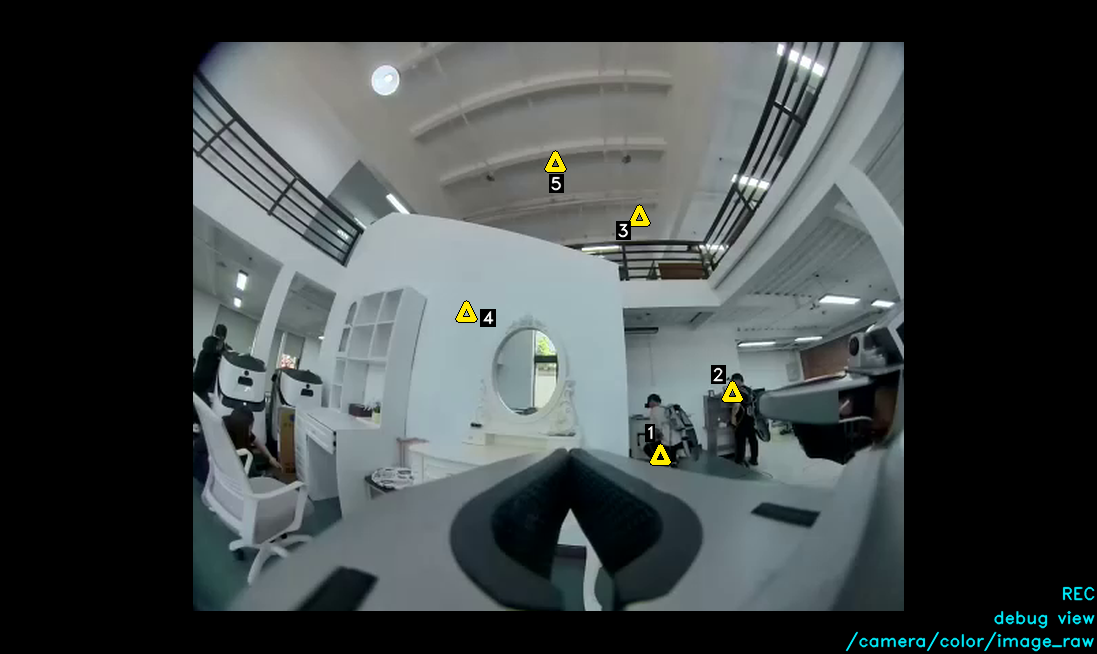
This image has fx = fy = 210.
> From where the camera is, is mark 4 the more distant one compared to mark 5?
no
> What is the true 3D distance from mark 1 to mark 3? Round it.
Roughly 5.8m.
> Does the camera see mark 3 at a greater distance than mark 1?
yes
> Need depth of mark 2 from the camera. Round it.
2.9m from the camera.
